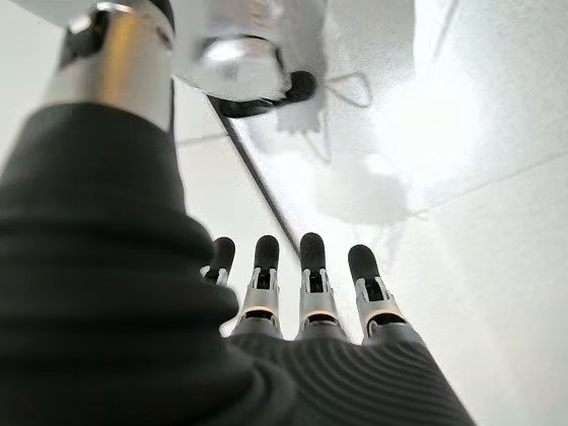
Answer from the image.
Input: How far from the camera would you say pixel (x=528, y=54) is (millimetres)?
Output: About 443 mm.
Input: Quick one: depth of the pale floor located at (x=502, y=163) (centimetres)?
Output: About 49.5 cm.
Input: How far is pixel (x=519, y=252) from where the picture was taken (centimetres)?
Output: About 52.8 cm.
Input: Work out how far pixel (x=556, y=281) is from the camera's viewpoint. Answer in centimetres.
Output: About 53.1 cm.
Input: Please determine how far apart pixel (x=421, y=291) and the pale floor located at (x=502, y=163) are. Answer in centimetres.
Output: About 23.9 cm.
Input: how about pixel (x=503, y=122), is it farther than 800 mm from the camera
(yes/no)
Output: No.
